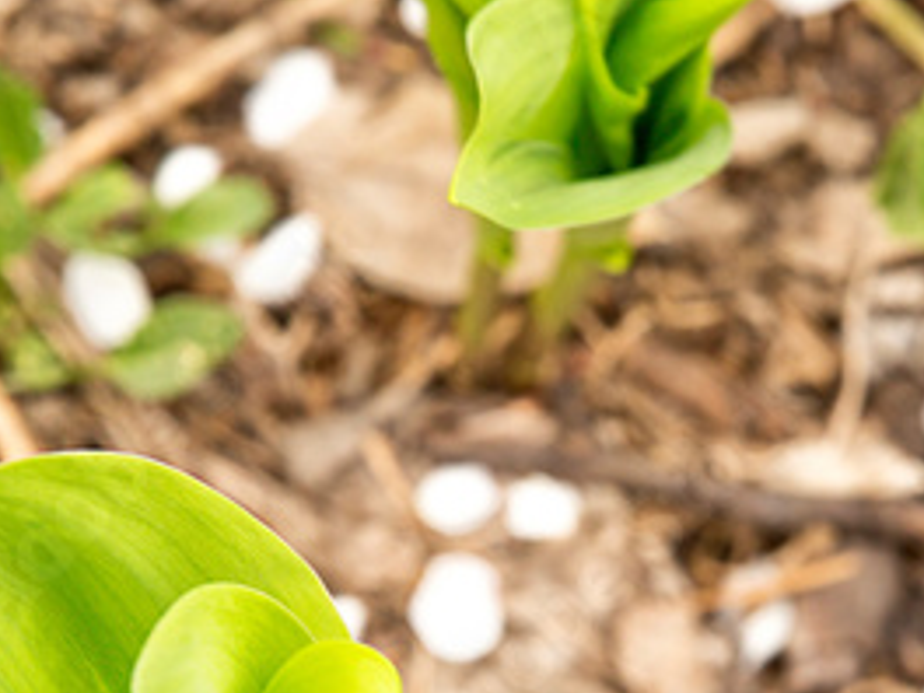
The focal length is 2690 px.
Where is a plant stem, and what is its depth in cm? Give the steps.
Location: (484, 288)
Edges: (467, 362), (495, 225)
Size in pixels = √((495 - 467)² + (362 - 225)²) = 140 px
Physical size ≈ 2.4 cm
Depth = focal length · physical size / size in pixels = 2690 · 2.4 / 140 = 46.1 cm
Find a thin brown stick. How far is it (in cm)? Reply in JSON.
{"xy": [736, 495], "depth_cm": 48.1}
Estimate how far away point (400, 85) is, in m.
0.49
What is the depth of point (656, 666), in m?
0.47
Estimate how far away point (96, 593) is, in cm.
35.3
